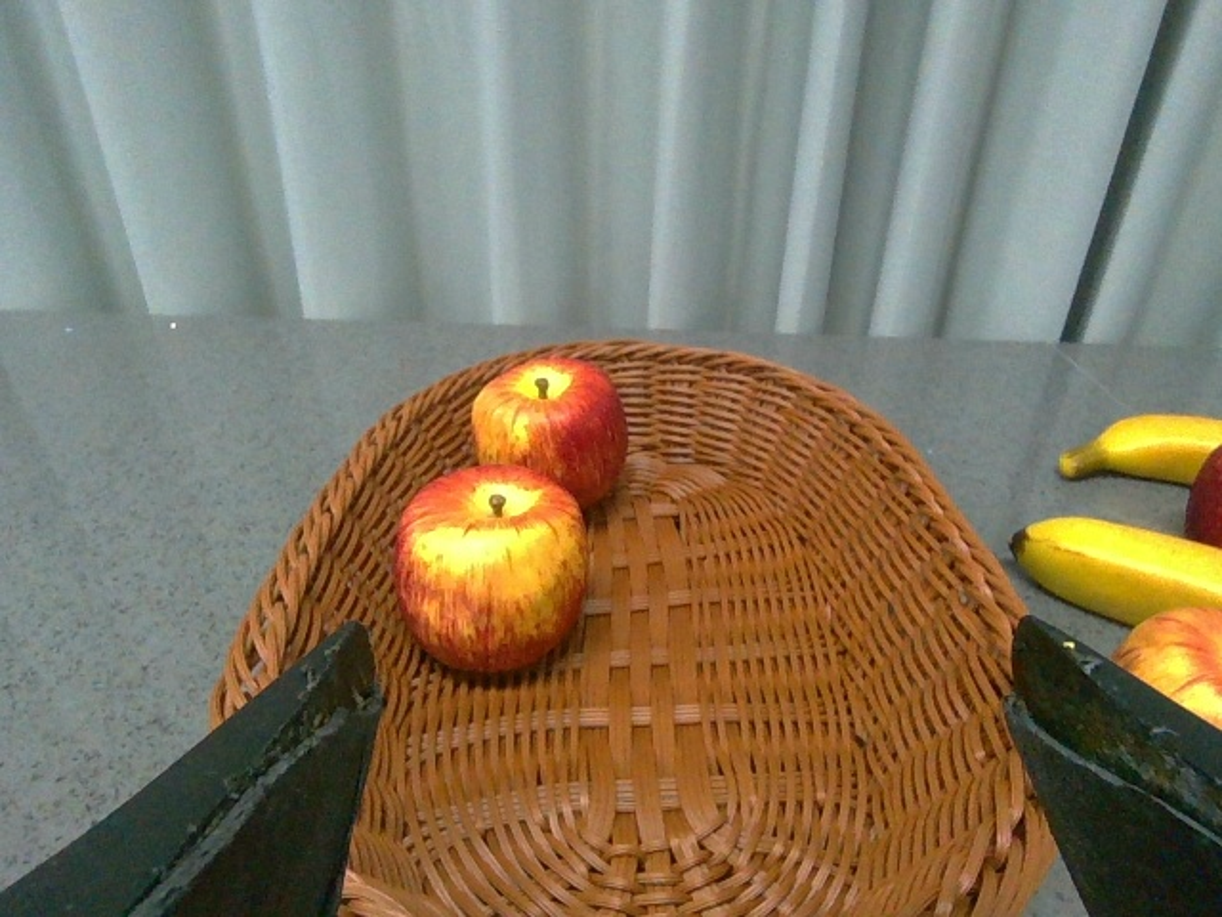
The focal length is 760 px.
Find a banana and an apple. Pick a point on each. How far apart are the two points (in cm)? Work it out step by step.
Banana: at (1117, 572), depth ≈ 31.8 cm
Apple: at (548, 415), depth ≈ 32.7 cm
Offset in the image plane ≈ 24.9 cm
Depth offset = 32.7 − 31.8 = 0.9 cm
Distance = √(offset in the image plane² + depth offset²) = √(24.9² + 0.9²) = 24.9 cm
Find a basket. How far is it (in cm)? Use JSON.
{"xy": [760, 730], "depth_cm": 26.0}
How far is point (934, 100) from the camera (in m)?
0.555
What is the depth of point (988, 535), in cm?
38.3
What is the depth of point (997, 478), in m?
0.434
